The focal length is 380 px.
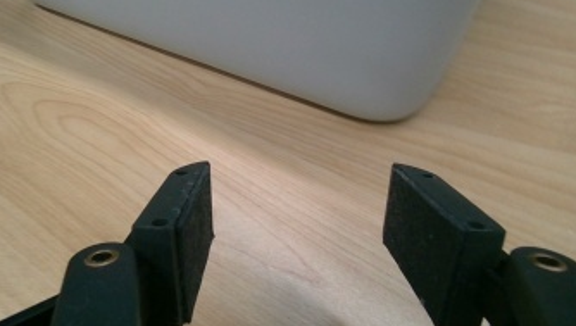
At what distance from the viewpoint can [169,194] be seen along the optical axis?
0.084 m

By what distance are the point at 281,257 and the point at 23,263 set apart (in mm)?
97

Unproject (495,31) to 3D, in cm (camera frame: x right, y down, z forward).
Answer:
(13.8, -8.7, 26.0)

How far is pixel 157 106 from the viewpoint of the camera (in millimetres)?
195

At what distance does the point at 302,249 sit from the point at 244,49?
10.8 centimetres

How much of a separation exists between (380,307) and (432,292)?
4.9 centimetres

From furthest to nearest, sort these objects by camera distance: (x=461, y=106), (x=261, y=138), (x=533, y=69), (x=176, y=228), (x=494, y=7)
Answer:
1. (x=494, y=7)
2. (x=533, y=69)
3. (x=461, y=106)
4. (x=261, y=138)
5. (x=176, y=228)

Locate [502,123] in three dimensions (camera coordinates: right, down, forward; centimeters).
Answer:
(10.8, -2.0, 19.6)

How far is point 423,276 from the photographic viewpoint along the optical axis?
0.284ft

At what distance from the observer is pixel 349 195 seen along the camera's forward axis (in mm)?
160

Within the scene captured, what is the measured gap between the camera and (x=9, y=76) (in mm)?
208

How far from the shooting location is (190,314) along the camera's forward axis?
7.7 centimetres

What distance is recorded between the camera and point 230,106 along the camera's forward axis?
0.197 metres

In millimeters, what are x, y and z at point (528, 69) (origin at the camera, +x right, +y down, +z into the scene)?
(142, -55, 230)

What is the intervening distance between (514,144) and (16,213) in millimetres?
226

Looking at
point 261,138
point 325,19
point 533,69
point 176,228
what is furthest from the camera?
point 533,69

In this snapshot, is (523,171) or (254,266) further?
(523,171)

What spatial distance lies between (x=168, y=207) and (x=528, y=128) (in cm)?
18.8

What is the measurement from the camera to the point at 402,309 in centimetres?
12.7

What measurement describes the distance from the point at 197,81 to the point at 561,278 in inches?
7.38

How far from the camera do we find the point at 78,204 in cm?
15.1

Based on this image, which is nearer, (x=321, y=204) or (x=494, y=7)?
(x=321, y=204)

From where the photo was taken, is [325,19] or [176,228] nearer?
[176,228]
